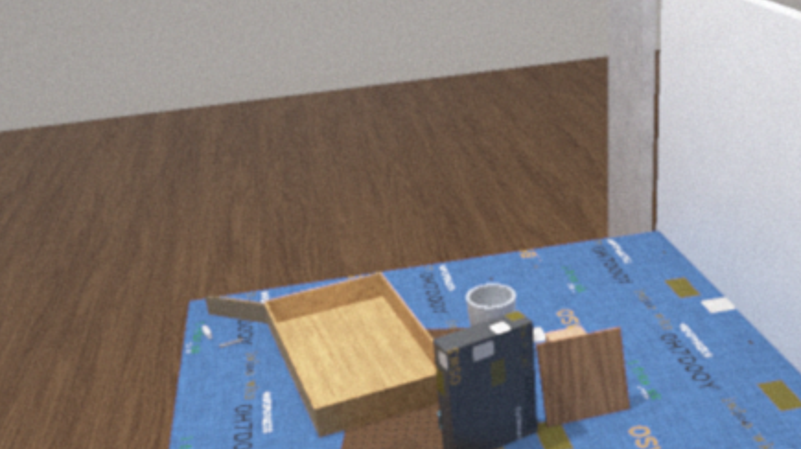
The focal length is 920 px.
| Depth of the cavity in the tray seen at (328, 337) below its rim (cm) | 4.5 |
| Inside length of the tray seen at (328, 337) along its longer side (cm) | 32.6 |
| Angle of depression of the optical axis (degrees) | 24 |
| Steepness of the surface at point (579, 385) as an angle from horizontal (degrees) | 74 |
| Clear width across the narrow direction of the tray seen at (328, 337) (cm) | 19.6 |
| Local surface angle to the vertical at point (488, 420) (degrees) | 0 |
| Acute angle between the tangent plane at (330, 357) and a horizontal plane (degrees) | 0 |
